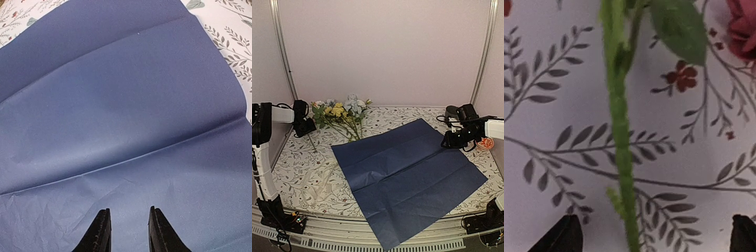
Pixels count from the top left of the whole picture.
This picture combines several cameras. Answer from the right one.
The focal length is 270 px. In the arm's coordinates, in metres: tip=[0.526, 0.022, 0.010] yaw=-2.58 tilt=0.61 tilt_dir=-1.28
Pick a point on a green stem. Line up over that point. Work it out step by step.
Green stem: at (619, 147)
Spot straight below the gripper: (651, 223)
Error right in the image ≈ -0.014 m
Error up in the image ≈ 0.032 m
Image right, in the arm's axes = (cos(yaw), sin(yaw)) = (cos(-2.58), sin(-2.58)) = (-0.846, -0.533)
Image up, in the arm's axes = (-sin(yaw), cos(yaw)) = (0.533, -0.846)
Move = error right × image right + error up × image up = -0.014 × (-0.846, -0.533) + 0.032 × (0.533, -0.846) = (0.029, -0.020) m
Target = tip + move = (0.526, 0.022) + (0.029, -0.020) = (0.555, 0.002) m
Distance to move = √(0.029² + (-0.020)²) = 0.035 m
Lined up before the move (within 0.02 m)? 0.035 ≥ 0.02, so no
